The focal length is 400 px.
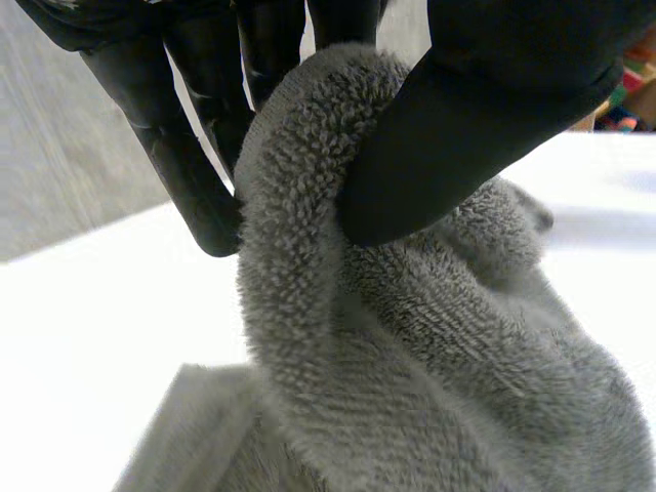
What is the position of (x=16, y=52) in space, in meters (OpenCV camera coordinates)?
(-0.391, -0.247, 0.501)

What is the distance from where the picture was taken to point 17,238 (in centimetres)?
54.3

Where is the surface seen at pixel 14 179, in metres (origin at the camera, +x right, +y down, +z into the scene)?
(-0.416, -0.092, 0.528)

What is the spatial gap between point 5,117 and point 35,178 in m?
0.081

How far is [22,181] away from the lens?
0.533 metres

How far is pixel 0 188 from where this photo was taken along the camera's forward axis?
0.520 metres

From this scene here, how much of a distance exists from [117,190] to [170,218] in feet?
0.342

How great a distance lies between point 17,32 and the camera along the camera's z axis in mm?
497

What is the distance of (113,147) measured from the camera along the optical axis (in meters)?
0.596

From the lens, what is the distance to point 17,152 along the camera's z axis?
0.523m

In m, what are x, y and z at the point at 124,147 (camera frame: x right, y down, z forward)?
(-0.310, -0.156, 0.607)

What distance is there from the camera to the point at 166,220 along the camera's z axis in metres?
0.591

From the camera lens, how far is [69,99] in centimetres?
54.7

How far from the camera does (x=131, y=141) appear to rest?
24.05 inches
